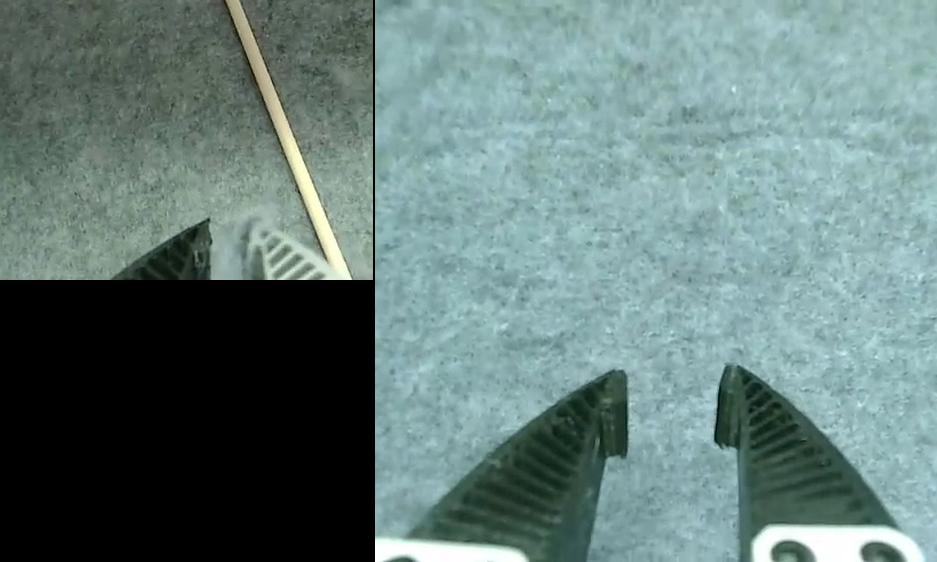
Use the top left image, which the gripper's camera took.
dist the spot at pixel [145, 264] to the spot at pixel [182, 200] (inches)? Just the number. 1.2
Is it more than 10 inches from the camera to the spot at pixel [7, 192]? No.
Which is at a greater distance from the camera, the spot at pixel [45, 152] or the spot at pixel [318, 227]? spot at pixel [45, 152]
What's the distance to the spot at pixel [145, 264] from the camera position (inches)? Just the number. 4.5
